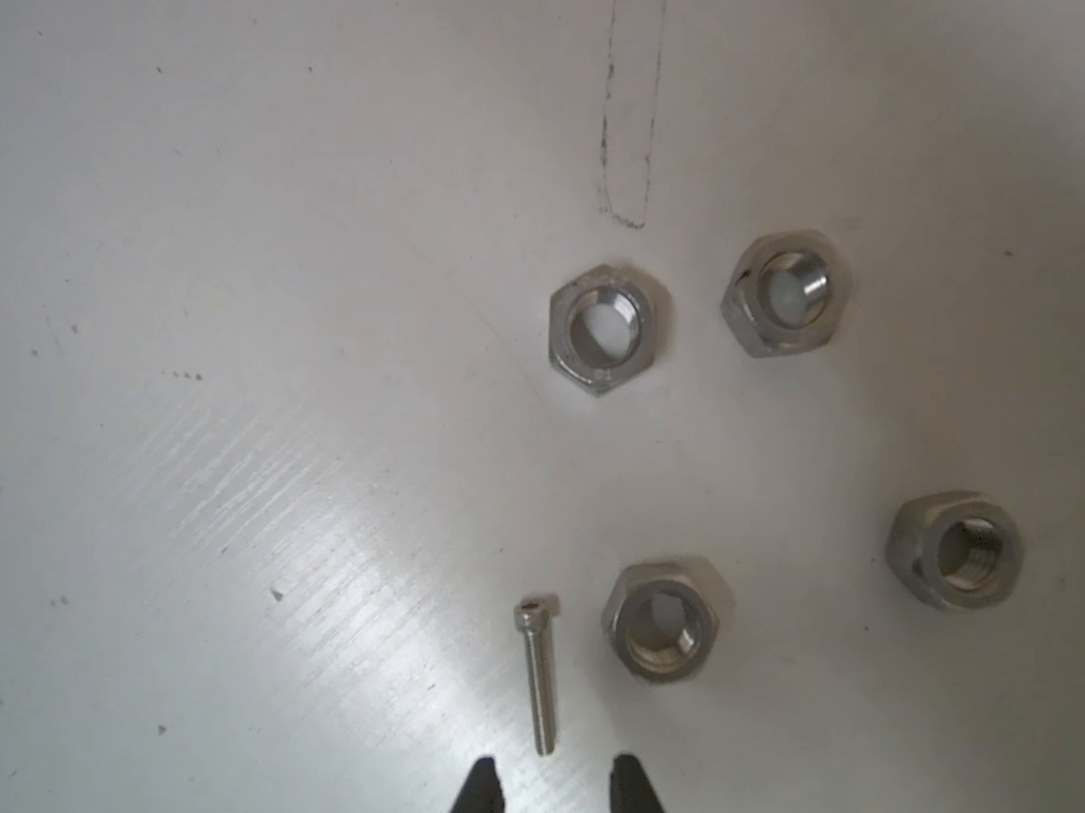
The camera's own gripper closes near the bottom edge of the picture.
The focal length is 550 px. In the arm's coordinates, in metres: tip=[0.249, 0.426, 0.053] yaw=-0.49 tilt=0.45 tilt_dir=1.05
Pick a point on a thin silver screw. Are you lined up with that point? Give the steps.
Thin silver screw: at (531, 613)
Going straight down, the gripper lands at: (549, 694)
Offset right in the picture ≈ -0.004 m
Offset up in the picture ≈ 0.020 m
Picture right, in the arm's axes = (cos(yaw), sin(yaw)) = (cos(-0.49), sin(-0.49)) = (0.882, -0.471)
Picture up, in the arm's axes = (-sin(yaw), cos(yaw)) = (0.471, 0.882)
Move = offset right × picture right + offset up × picture up = -0.004 × (0.882, -0.471) + 0.020 × (0.471, 0.882) = (0.006, 0.020) m
New position = tip + move = (0.249, 0.426) + (0.006, 0.020) = (0.255, 0.446) m
Length of the move = √(0.006² + 0.020²) = 0.021 m
Lined up (within 0.02 m)? 0.021 ≥ 0.02, so no
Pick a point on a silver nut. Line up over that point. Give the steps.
Silver nut: at (954, 544)
Going straight down, the gripper lands at: (549, 694)
Offset right in the picture ≈ 0.098 m
Offset up in the picture ≈ 0.033 m
Picture right, in the arm's axes = (cos(yaw), sin(yaw)) = (cos(-0.49), sin(-0.49)) = (0.882, -0.471)
Picture up, in the arm's axes = (-sin(yaw), cos(yaw)) = (0.471, 0.882)
Move = offset right × picture right + offset up × picture up = 0.098 × (0.882, -0.471) + 0.033 × (0.471, 0.882) = (0.102, -0.017) m
New position = tip + move = (0.249, 0.426) + (0.102, -0.017) = (0.351, 0.409) m
Length of the move = √(0.102² + (-0.017)²) = 0.103 m
Lined up before moving (within 0.02 m)? 0.103 ≥ 0.02, so no
